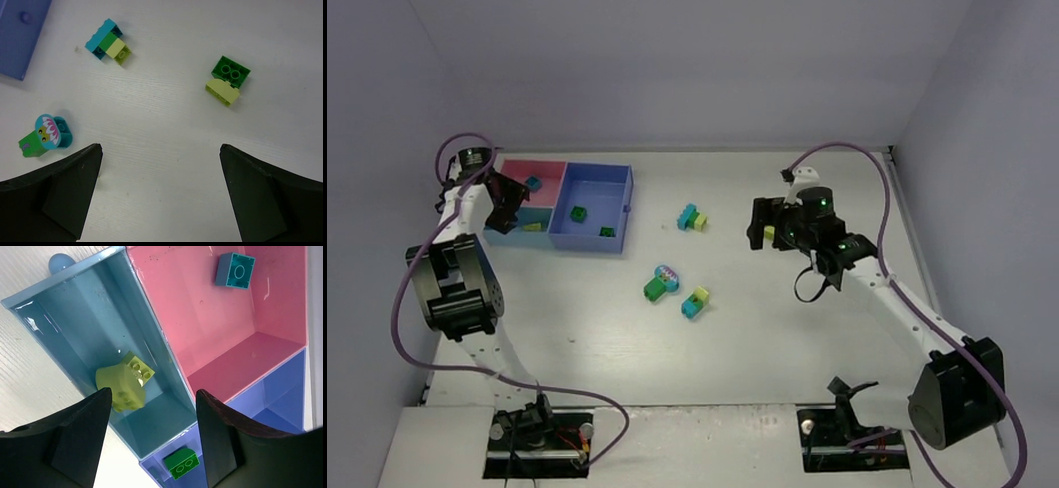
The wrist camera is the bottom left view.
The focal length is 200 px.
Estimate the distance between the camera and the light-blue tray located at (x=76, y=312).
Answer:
18.1 centimeters
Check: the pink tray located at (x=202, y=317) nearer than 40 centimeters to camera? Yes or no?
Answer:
yes
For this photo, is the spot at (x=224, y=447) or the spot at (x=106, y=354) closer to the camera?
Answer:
the spot at (x=224, y=447)
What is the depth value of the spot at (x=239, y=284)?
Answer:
21.4 centimeters
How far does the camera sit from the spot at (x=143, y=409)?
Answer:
24.4 centimeters
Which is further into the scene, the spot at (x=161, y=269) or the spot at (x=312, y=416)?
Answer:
the spot at (x=312, y=416)
